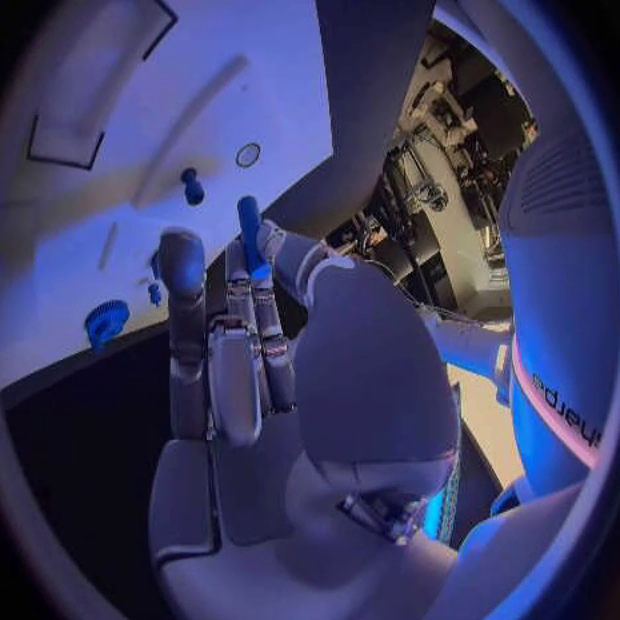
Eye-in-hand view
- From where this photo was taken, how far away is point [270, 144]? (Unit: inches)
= 5
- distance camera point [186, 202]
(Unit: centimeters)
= 12
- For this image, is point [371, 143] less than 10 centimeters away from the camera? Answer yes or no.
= No
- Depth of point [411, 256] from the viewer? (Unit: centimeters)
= 58
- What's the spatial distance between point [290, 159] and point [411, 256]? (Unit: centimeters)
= 56
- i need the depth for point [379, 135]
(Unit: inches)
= 9
